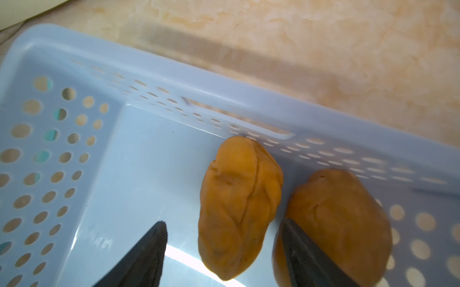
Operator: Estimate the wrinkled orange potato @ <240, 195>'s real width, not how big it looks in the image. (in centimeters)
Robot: Approx. 4.8cm
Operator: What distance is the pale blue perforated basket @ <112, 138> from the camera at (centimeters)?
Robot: Approx. 15.5cm
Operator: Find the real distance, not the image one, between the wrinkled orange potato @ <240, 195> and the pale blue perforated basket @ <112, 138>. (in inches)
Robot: Approx. 5.3in
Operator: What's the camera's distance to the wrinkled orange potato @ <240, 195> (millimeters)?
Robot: Approx. 100mm
